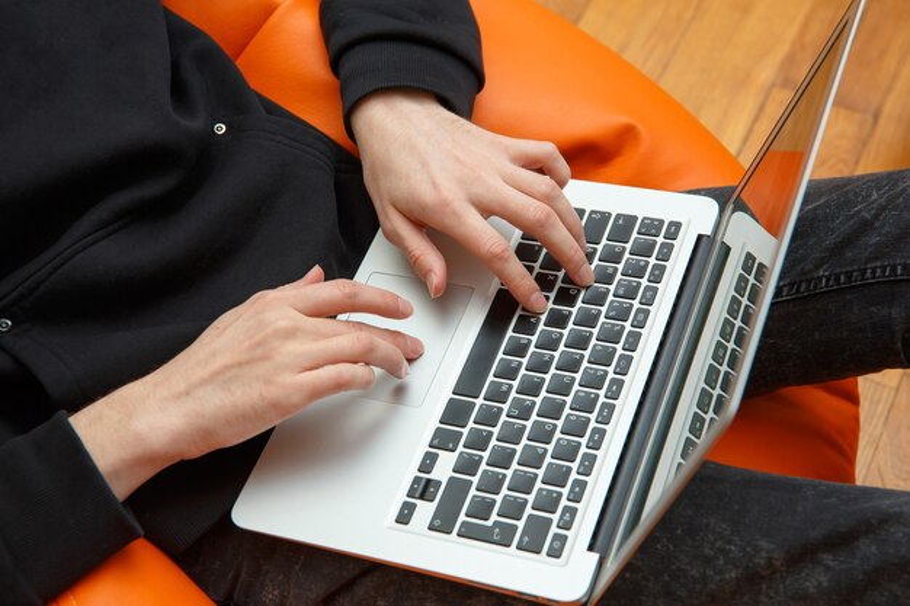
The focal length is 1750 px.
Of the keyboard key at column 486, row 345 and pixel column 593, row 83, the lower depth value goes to the keyboard key at column 486, row 345.
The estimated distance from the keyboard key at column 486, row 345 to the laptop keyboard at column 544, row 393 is 0.07 metres.
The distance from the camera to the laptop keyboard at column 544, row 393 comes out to 1.31 metres.
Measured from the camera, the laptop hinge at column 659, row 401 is 1.29 metres away.
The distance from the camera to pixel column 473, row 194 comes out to 1.35 metres.
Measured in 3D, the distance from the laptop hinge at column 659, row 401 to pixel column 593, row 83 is 0.40 metres.
